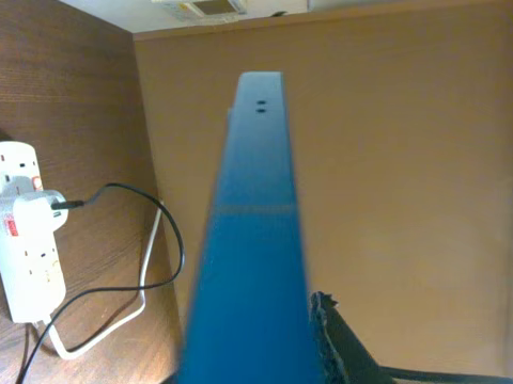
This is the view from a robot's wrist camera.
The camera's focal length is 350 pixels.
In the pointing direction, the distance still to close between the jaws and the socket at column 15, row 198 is 24.3 cm.
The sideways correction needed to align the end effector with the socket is 28.4 cm to the left.
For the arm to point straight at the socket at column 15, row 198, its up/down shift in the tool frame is 8.9 cm down.
